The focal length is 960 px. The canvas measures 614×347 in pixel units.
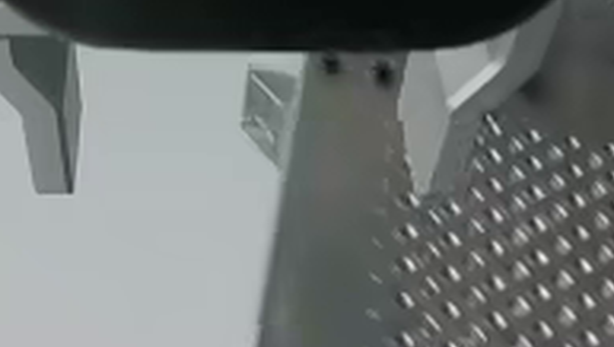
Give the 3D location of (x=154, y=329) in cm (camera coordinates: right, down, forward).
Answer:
(-19.8, 20.3, 125.4)

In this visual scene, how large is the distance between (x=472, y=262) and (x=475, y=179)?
0.165 ft

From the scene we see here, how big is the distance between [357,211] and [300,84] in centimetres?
9.2

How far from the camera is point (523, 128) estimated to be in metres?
0.538

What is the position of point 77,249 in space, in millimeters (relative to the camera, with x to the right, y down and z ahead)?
(-314, 106, 1308)

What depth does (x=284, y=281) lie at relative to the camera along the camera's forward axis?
454 mm

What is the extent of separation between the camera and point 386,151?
1.692ft

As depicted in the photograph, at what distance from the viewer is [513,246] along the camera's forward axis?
485 millimetres

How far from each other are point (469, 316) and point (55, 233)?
3.157 feet

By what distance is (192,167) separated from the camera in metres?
1.427

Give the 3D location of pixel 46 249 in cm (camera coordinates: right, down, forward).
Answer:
(-35.7, 10.6, 130.4)

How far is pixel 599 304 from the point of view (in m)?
0.471

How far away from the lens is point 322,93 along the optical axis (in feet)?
1.759

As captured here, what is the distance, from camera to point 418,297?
45.9 cm

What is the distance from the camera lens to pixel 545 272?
18.84 inches
